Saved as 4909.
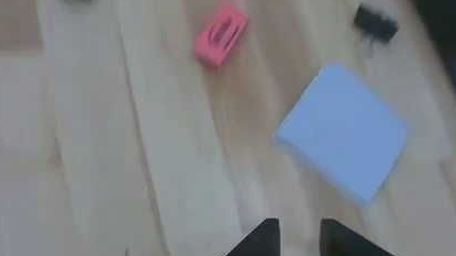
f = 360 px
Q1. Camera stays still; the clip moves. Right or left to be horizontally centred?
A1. left

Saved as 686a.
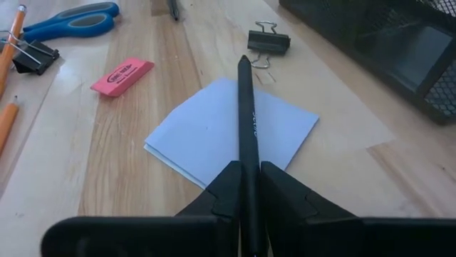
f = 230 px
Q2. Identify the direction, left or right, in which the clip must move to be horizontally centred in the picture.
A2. right

